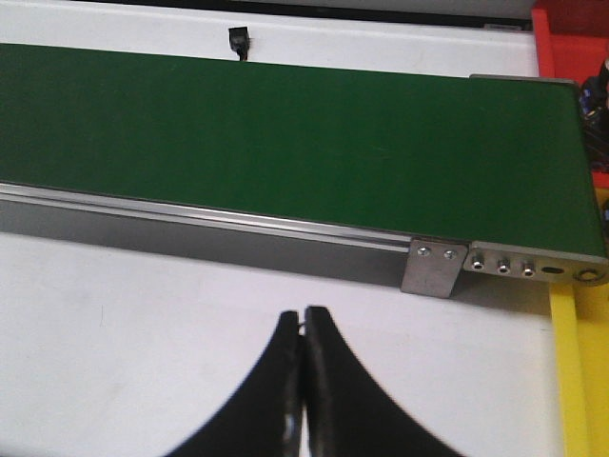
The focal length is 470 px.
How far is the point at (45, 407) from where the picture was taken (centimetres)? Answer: 31 cm.
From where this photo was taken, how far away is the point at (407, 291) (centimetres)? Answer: It's 34 cm away.
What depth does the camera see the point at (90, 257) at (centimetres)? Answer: Approximately 37 cm.
